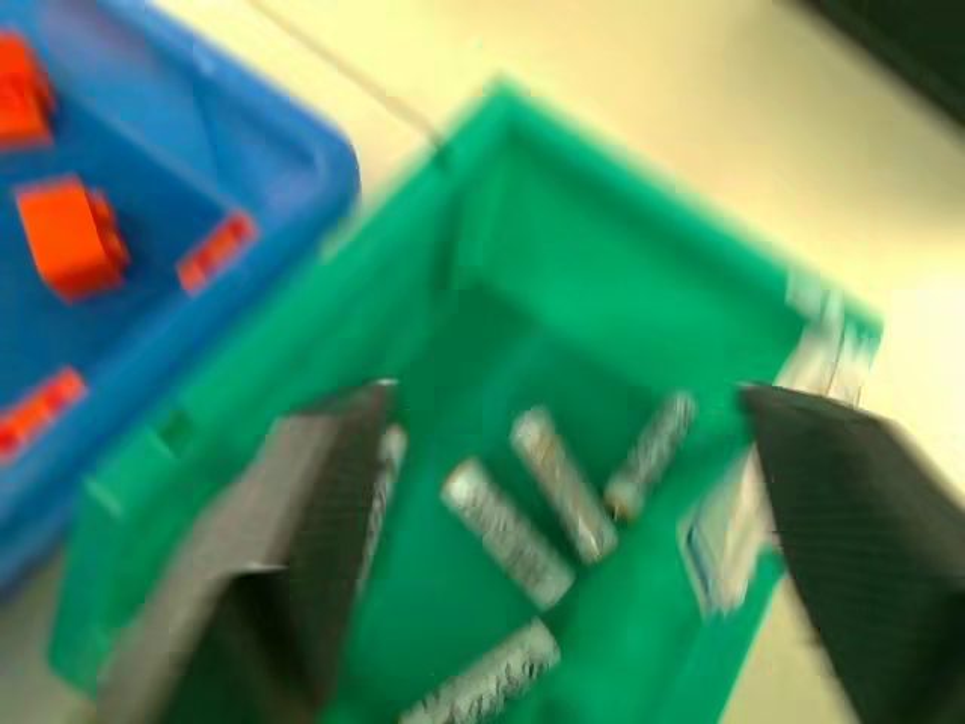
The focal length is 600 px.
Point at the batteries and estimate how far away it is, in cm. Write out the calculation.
Pixel: (505, 531)
Edges: (452, 470), (560, 597)
Apparent span = √((560 − 452)² + (597 − 470)²) = 167 px
True span ≈ 5.3 cm
Depth = focal length × true span ÷ apparent span = 600 × 5.3 ÷ 167 = 19.0 cm
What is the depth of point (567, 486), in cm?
19.8
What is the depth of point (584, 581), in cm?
19.8
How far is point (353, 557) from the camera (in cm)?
7.7
